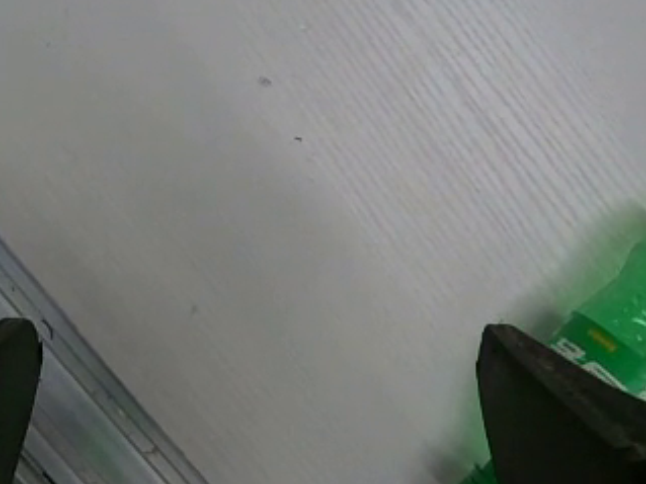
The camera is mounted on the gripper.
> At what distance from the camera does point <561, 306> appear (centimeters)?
36.4 cm.
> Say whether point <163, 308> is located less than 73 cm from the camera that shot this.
Yes.
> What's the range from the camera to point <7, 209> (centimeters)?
34.0 cm.
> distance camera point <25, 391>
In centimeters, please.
14.3 cm.
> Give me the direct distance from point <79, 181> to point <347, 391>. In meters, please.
0.151 m.
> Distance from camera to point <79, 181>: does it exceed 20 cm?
Yes.
